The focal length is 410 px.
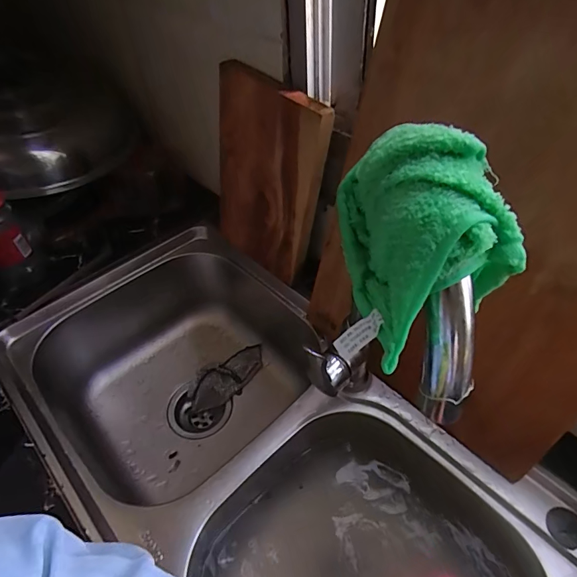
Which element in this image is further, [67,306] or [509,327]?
[67,306]

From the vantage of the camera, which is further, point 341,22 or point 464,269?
point 341,22

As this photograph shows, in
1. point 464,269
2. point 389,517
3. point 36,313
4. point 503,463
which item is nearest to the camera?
point 464,269

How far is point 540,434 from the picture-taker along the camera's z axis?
409mm

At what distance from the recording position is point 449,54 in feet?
1.142

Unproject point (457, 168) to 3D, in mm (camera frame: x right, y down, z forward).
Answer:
(81, -58, 197)

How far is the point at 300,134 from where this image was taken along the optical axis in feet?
1.614

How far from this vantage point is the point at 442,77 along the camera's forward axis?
0.357 metres

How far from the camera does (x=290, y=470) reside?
53.9cm

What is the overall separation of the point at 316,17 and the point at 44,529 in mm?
549

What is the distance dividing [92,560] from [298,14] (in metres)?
0.549

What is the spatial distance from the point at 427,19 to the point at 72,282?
1.923ft

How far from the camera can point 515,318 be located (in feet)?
1.272

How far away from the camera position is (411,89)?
37.9cm

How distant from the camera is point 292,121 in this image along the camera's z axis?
49.7 cm

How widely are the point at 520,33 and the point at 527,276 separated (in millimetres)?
198

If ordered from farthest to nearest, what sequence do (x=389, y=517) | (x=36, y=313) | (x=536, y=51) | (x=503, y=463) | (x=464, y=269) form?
(x=36, y=313), (x=389, y=517), (x=503, y=463), (x=536, y=51), (x=464, y=269)

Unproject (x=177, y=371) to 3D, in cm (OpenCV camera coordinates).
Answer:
(-20.5, 15.3, 75.8)

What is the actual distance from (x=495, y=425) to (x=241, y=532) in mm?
326

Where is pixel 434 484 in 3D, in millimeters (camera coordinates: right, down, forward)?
(184, 246, 517)

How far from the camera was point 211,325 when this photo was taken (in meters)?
0.806

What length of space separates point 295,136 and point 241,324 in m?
0.406

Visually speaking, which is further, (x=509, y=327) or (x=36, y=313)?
(x=36, y=313)
